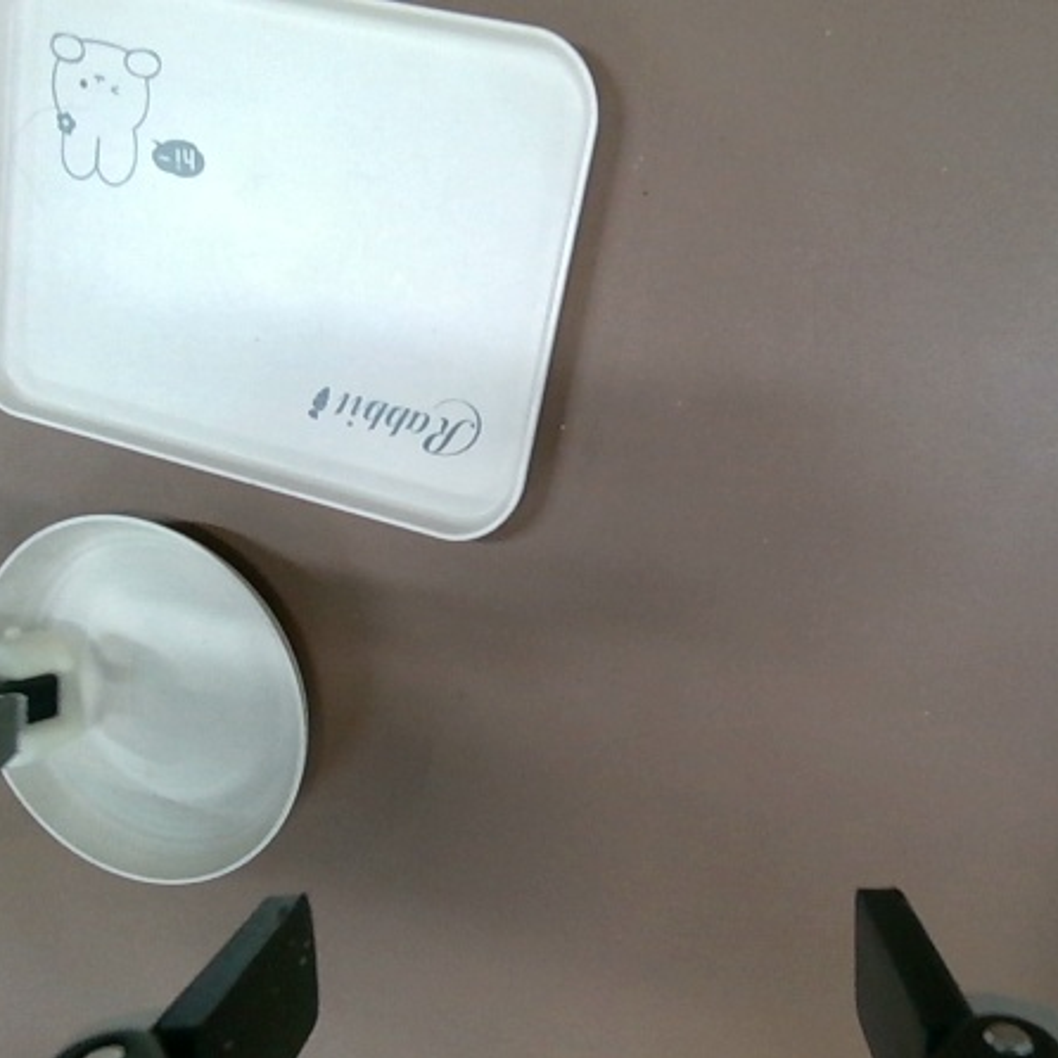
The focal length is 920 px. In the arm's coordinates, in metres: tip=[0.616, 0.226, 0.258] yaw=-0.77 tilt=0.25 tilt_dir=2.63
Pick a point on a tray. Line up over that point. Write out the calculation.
Tray: pixel (273, 226)
Spot straight below the gripper: (757, 605)
Gap right in the image ≈ -0.226 m
Gap up in the image ≈ 0.172 m
Image right, in the arm's axes = (cos(yaw), sin(yaw)) = (cos(-0.77), sin(-0.77)) = (0.718, -0.696)
Image up, in the arm's axes = (-sin(yaw), cos(yaw)) = (0.696, 0.718)
Move = gap right · image right + gap up · image up = -0.226 · (0.718, -0.696) + 0.172 · (0.696, 0.718) = (-0.043, 0.281) m
Goal = tip + move = (0.616, 0.226) + (-0.043, 0.281) = (0.573, 0.507) m
Distance to move = √((-0.043)² + 0.281²) = 0.284 m
Already lined up (within 0.02 m)? 0.284 ≥ 0.02, so no
